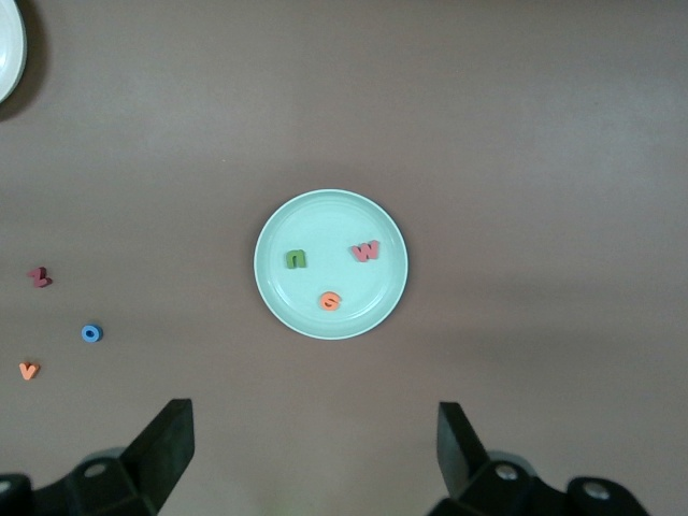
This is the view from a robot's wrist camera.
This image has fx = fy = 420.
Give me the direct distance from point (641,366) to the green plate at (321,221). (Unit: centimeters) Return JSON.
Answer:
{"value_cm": 49.0}
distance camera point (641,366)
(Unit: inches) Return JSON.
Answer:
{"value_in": 22.8}
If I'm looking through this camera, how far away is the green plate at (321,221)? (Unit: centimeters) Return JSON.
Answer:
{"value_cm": 54.5}
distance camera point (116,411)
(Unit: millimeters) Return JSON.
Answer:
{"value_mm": 609}
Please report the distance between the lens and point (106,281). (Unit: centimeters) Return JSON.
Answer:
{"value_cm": 57.3}
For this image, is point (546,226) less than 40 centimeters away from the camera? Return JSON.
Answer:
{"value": false}
